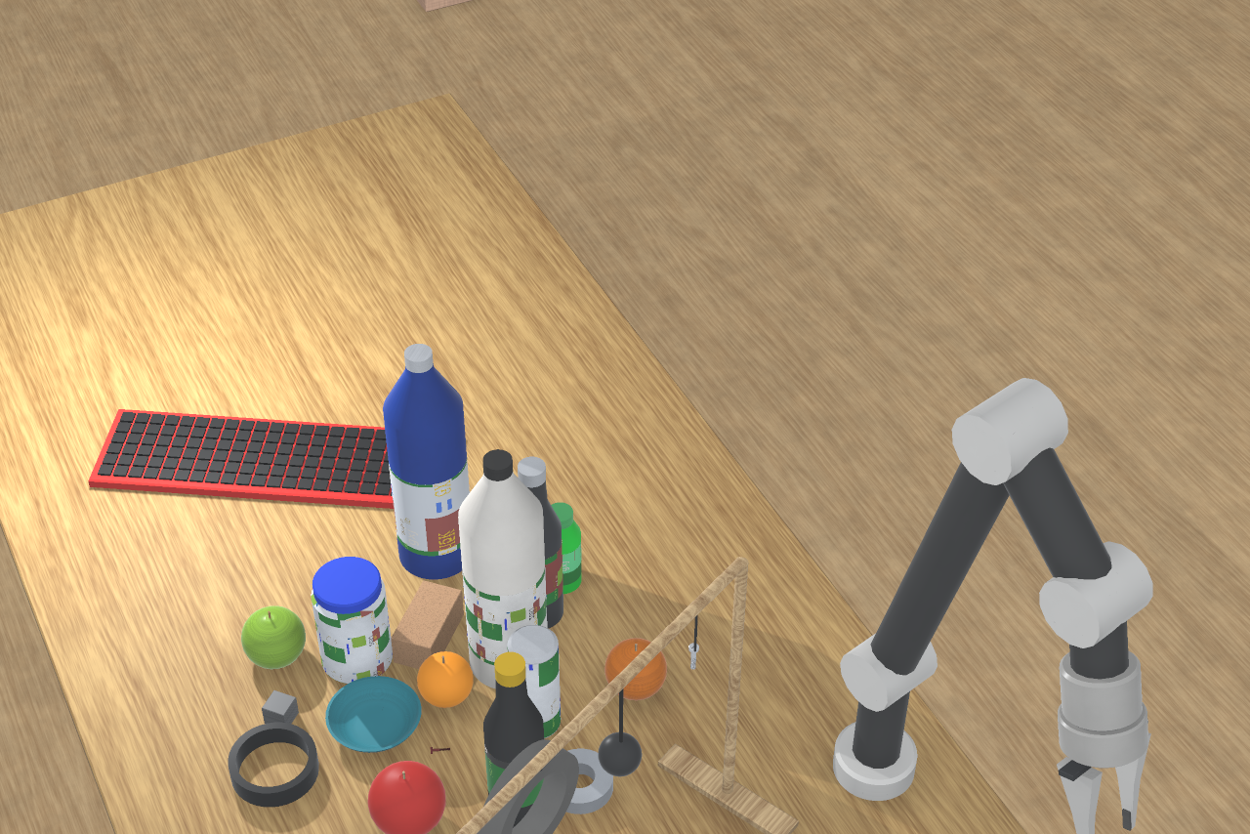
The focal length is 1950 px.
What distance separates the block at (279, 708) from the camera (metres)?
2.10
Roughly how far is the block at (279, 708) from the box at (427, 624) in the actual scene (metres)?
0.19
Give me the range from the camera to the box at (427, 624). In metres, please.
2.16
